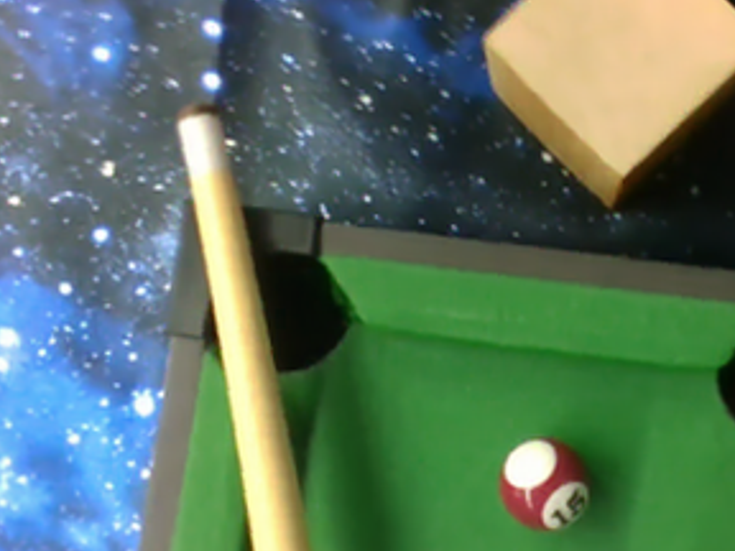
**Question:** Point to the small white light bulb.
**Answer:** This photo doesn't show any small white light bulb.

**Question:** At which pixel can you see a tan wooden cue stick, and how far away, in cm?
**Answer:** column 248, row 424, 30.5 cm

